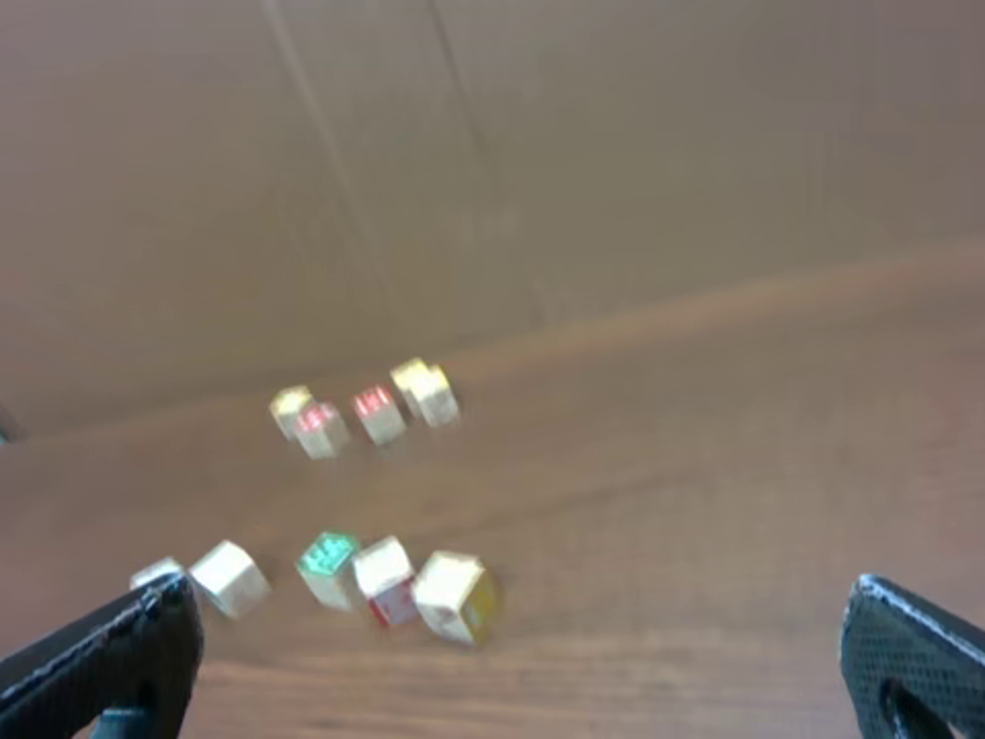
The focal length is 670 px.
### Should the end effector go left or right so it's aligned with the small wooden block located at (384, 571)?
left

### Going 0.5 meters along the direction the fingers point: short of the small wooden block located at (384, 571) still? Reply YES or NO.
NO

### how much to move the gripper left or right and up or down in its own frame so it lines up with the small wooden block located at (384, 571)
left 0.077 meters; down 0.191 meters

